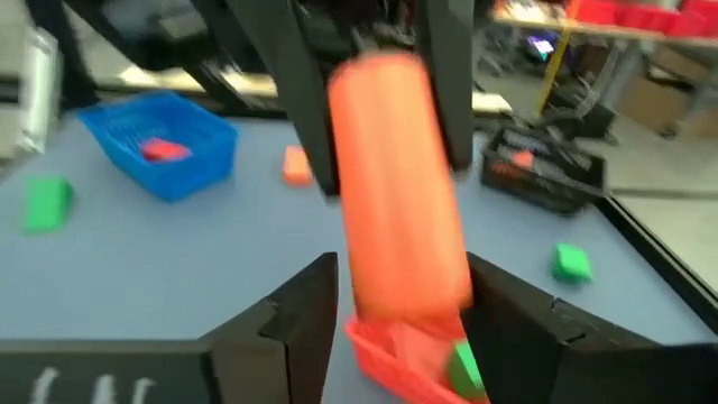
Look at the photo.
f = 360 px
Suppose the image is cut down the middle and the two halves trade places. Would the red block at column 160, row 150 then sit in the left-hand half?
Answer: no
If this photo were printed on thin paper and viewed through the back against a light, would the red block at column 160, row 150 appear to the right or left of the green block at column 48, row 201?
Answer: left
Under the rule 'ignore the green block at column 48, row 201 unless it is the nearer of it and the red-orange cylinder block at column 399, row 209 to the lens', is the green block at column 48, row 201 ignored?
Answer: yes
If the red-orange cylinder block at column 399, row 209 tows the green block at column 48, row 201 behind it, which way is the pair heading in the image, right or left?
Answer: right
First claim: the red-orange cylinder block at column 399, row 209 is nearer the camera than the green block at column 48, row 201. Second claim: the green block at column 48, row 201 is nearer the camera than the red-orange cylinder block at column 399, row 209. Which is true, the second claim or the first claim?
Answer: the first claim
